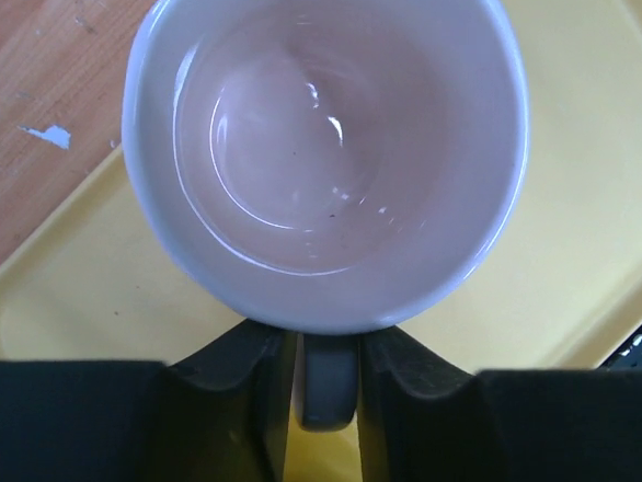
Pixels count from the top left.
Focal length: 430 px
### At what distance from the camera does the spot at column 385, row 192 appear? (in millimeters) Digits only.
130

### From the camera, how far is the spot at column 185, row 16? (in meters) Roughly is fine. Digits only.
0.09

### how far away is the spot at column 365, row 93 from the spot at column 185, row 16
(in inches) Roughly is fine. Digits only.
2

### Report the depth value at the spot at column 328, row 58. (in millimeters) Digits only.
125

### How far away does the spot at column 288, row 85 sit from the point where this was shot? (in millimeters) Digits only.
130

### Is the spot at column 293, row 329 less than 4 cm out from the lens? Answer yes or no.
no

